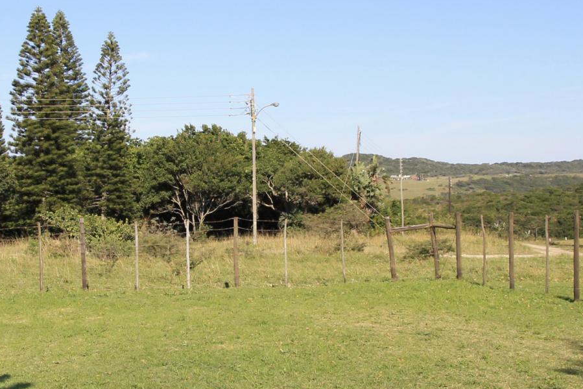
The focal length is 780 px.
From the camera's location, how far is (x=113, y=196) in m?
38.8

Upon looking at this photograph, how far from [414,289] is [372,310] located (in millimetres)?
2668

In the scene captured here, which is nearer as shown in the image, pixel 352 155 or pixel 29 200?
pixel 29 200

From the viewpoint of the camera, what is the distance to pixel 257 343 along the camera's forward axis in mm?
10196

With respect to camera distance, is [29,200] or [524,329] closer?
[524,329]

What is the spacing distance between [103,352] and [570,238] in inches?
1717

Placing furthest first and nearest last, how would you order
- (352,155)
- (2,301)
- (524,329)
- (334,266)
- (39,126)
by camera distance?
1. (352,155)
2. (39,126)
3. (334,266)
4. (2,301)
5. (524,329)

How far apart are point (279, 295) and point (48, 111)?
88.1ft

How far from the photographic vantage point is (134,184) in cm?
3932

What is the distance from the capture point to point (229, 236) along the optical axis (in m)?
38.7

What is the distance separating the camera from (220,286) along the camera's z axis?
54.7ft

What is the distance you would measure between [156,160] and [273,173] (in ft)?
19.7

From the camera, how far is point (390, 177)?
1933 inches

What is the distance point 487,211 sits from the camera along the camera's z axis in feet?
202

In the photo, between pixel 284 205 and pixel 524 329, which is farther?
pixel 284 205

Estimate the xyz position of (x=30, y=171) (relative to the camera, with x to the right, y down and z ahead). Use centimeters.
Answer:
(-1281, -113, 3766)

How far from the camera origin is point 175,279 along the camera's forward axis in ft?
58.2

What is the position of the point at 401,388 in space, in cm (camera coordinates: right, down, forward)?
(106, 188, 780)

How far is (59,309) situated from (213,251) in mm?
10386

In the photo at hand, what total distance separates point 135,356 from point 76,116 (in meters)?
32.1

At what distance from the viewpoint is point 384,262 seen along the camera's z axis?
22614 millimetres

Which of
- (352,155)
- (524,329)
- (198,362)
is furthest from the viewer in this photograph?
(352,155)

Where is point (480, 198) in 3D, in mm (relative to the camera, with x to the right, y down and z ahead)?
(18048, 370, 76915)
